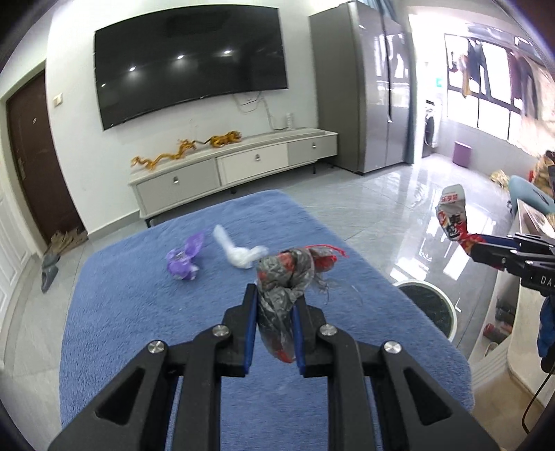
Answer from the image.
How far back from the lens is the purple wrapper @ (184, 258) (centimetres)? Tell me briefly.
Seen from the camera, the purple wrapper @ (184, 258) lies at a depth of 33.3 cm.
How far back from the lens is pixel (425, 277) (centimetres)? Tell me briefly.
Seen from the camera, pixel (425, 277) lies at a depth of 84.0 cm.
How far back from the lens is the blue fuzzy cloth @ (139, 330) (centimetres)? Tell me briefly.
Seen from the camera, the blue fuzzy cloth @ (139, 330) lies at a depth of 26.0 cm.
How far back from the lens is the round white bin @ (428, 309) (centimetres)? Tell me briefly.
Seen from the camera, the round white bin @ (428, 309) lies at a depth of 50.3 cm.
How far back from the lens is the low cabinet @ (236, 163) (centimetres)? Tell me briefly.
Seen from the camera, the low cabinet @ (236, 163) lies at a depth of 153.0 cm.
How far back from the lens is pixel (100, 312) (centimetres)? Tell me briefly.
Seen from the camera, pixel (100, 312) lies at a depth of 28.2 cm.
